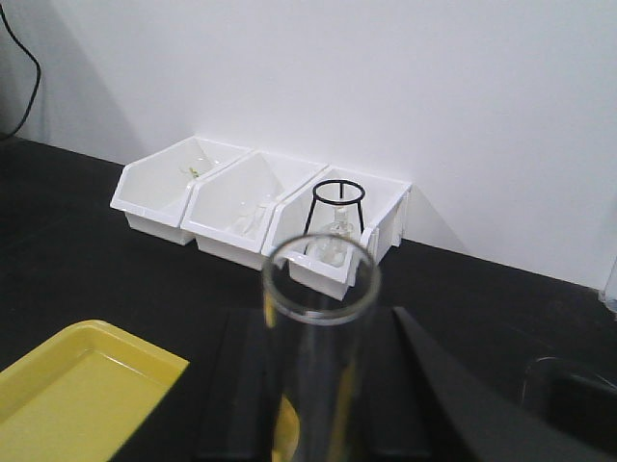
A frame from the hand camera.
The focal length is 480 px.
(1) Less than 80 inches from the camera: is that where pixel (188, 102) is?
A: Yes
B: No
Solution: A
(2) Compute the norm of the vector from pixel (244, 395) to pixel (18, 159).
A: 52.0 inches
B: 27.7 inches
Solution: A
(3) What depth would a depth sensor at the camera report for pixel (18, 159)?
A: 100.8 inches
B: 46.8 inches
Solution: B
